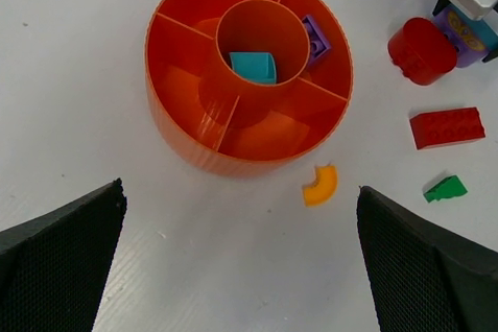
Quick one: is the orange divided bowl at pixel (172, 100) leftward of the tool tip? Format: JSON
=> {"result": true}
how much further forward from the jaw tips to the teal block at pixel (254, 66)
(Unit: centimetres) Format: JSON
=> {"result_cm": 15.0}
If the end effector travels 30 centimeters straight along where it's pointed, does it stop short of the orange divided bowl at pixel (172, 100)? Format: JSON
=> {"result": false}
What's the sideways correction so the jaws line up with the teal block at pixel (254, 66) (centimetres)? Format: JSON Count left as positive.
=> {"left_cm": -0.4}
